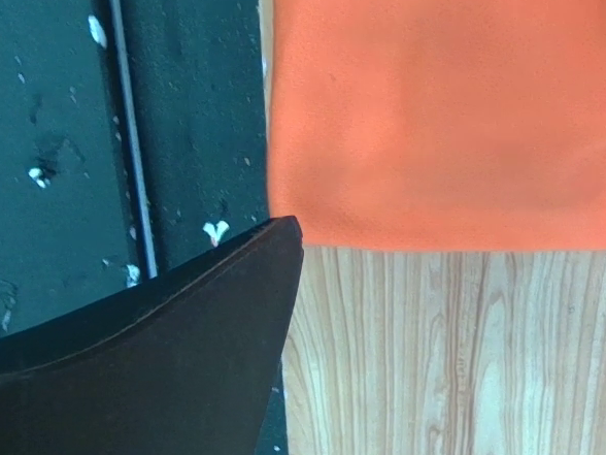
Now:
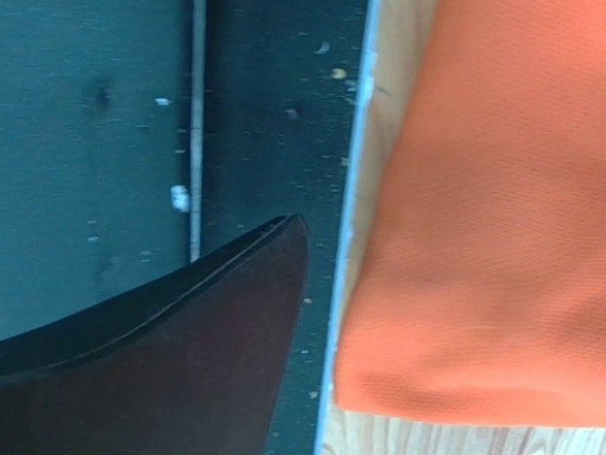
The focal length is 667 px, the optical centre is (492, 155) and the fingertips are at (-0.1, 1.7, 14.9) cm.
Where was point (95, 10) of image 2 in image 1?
out of view
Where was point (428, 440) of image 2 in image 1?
[383, 292]
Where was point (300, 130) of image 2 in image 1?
out of view
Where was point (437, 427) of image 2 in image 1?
[390, 277]
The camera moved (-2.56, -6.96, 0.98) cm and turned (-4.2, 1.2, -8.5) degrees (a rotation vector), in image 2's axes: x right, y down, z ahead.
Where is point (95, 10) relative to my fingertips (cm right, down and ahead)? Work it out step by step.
Match in image 1: out of view, so can't triangulate
Depth by eye ≈ 13.3 cm
Right of the camera = (x − centre x) × depth ÷ focal length = (95 − 492) × 13.3 ÷ 667 = -7.9 cm
Down from the camera = (y − centre y) × depth ÷ focal length = (10 − 155) × 13.3 ÷ 667 = -2.9 cm
From the fingertips = (right, down, depth) − fingertips = (-7.9, -2.9, 13.3) − (-0.1, 1.7, 14.9) = (-7.8, -4.6, -1.6) cm
Between the fingers? no
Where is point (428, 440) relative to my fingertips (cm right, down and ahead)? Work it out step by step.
Match in image 1: (383, 292)
Lens distortion: small
Without the rotation = (383, 292) rotated by (4.2, -1.2, 8.5) degrees = (355, 224)
Parallax in y = 224 − 440 = -216 px
Pixels from centre = 224 − 155 = 69 px
Depth = (focal length × move down − pixels from centre × move ahead) ÷ parallax = (667 × (-6.96) − 69 × 0.98) ÷ (-216) = (-4642.32 − 67.62) ÷ (-216) = -4709.94 ÷ (-216) = 21.8 cm
Right of the camera = (x − centre x) × depth ÷ focal length = (428 − 492) × 21.8 ÷ 667 = -2.1 cm
Down from the camera = (y − centre y) × depth ÷ focal length = (440 − 155) × 21.8 ÷ 667 = 9.3 cm
From the fingertips = (right, down, depth) − fingertips = (-2.1, 9.3, 21.8) − (-0.1, 1.7, 14.9) = (-2.0, 7.6, 6.9) cm
Between the fingers? no
